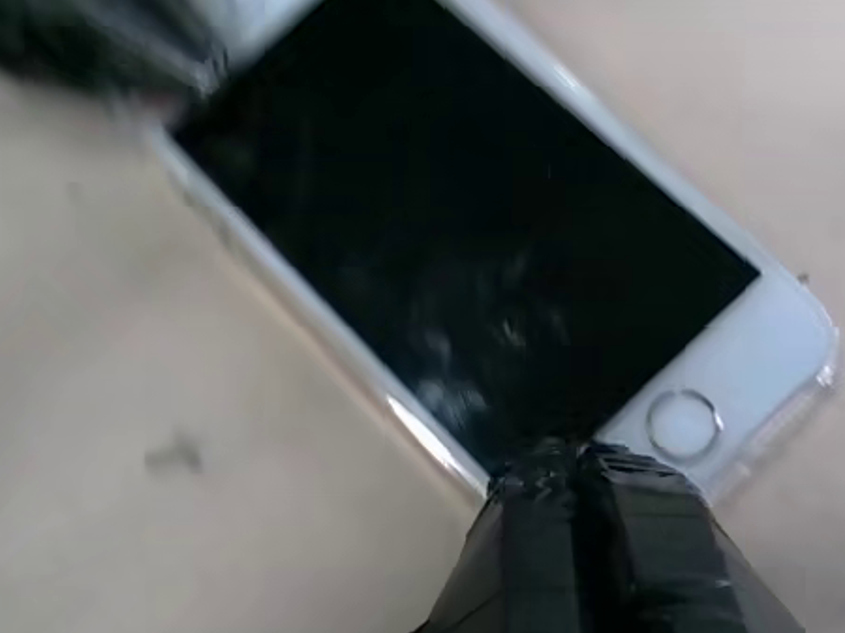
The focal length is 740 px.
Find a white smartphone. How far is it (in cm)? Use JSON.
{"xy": [519, 277], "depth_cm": 11.2}
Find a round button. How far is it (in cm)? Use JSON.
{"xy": [682, 417], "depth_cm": 10.7}
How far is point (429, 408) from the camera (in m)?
0.108
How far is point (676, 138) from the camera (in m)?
0.120
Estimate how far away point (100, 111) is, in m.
0.122
